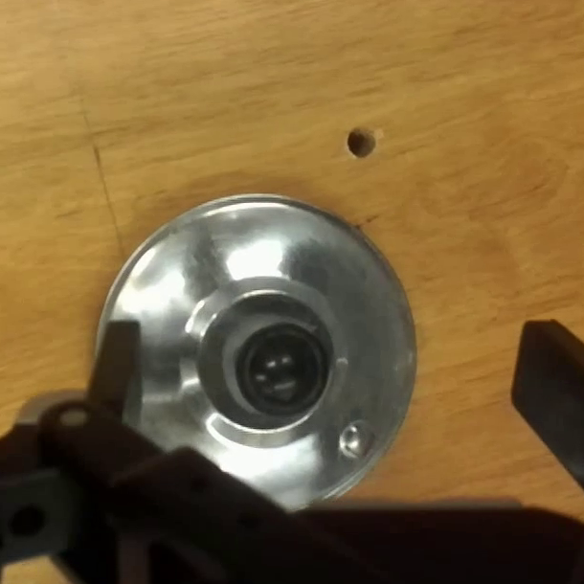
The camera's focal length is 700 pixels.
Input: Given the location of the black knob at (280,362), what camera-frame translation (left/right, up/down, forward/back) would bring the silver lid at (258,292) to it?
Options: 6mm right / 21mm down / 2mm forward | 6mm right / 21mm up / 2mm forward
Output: 6mm right / 21mm down / 2mm forward
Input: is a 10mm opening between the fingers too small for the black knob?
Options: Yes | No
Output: Yes
